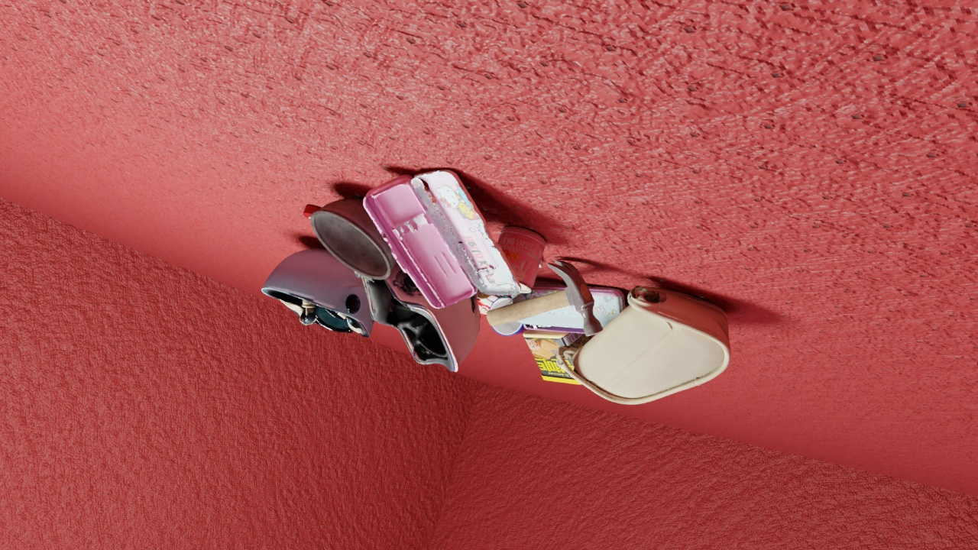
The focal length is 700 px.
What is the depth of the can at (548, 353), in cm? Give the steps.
Opposite edges: (522, 334), (582, 334)
Actual span ≈ 11.1 cm
Span in pixels = 582 − 522 = 60 px
Distance from the camera = focal length × actual span / span in pixels = 700 × 11.1 / 60 = 129.5 cm
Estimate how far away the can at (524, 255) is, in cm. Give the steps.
Opposite edges: (521, 227), (521, 293)
Actual span ≈ 9.3 cm
Span in pixels = 293 − 227 = 66 px
Distance from the camera = focal length × actual span / span in pixels = 700 × 9.3 / 66 = 98.6 cm
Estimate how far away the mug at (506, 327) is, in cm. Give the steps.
Opposite edges: (493, 295), (508, 336)
Actual span ≈ 8.4 cm
Span in pixels = √((508 − 493)² + (336 − 295)²) = 44 px
Distance from the camera = focal length × actual span / span in pixels = 700 × 8.4 / 44 = 133.6 cm
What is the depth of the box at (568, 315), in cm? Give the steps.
Opposite edges: (526, 297), (625, 304)
Actual span ≈ 16.9 cm
Span in pixels = √((625 − 526)² + (304 − 297)²) = 99 px
Distance from the camera = focal length × actual span / span in pixels = 700 × 16.9 / 99 = 119.5 cm
